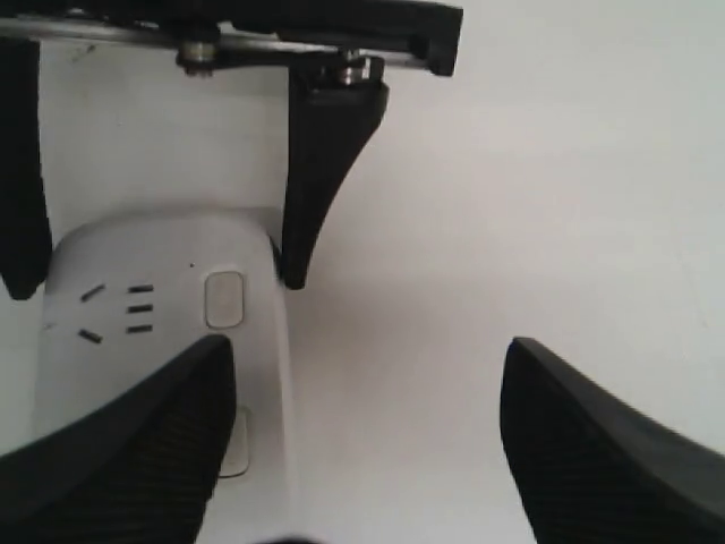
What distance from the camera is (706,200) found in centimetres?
21.6

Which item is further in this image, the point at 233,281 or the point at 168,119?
the point at 168,119

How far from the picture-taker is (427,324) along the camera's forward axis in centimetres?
19.7

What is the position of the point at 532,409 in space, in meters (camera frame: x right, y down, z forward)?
(0.031, 0.029, 0.102)

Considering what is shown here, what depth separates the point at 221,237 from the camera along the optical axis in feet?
0.593

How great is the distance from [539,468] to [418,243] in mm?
117

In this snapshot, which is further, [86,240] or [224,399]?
[86,240]

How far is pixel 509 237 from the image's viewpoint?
0.690 ft

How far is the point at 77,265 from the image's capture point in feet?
0.576

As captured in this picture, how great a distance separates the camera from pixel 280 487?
0.154 meters

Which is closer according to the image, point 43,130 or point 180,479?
point 180,479

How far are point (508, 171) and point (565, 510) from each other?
15.3cm

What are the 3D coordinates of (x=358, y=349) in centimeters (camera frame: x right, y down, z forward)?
(-0.1, 3.5, 19.3)

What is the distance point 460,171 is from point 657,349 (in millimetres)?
94

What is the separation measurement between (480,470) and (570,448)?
0.328 feet

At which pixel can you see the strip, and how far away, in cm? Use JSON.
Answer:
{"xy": [147, 319], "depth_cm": 16.9}

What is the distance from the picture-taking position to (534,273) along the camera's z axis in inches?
8.06

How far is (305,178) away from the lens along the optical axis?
159 mm
